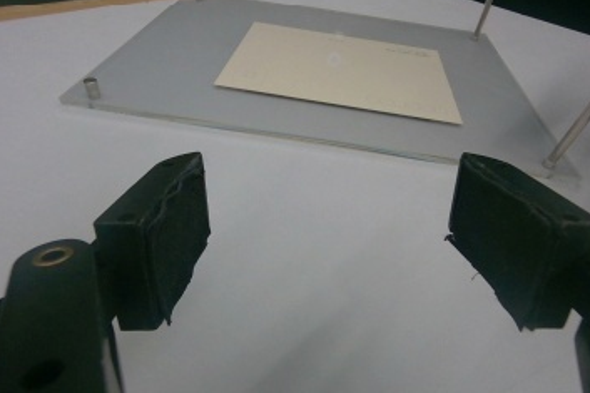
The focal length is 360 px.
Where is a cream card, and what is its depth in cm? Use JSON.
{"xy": [346, 71], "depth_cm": 30.9}
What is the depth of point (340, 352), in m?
0.135
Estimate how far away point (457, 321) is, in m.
0.149
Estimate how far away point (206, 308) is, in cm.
14.2
